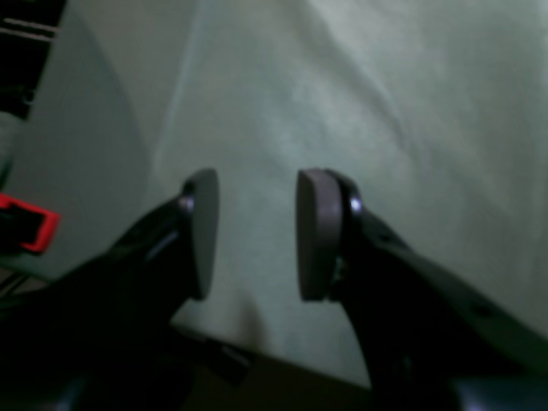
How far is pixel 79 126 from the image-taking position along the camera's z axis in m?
0.227

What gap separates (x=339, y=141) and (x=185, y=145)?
0.107 metres

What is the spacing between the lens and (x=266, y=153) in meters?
0.213

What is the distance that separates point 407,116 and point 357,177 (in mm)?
53

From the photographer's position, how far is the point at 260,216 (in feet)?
0.680

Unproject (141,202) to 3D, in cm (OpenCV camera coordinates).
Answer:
(-9.4, -0.2, 21.5)

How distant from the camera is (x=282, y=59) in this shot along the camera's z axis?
22.2cm

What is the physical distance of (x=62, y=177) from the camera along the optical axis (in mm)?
222

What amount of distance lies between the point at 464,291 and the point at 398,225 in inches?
5.62

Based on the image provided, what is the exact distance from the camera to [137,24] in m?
0.234

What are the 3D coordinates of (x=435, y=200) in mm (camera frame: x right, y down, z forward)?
(102, -3, 201)

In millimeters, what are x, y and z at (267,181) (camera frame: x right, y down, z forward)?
(-5, -16, 210)

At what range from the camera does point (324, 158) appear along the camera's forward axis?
0.687 ft

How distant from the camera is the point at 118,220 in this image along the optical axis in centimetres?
21.4

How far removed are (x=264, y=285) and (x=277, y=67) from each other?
15.2 centimetres

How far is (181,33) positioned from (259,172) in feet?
0.405

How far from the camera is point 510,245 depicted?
0.195 meters

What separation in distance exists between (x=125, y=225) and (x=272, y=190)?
0.106 metres
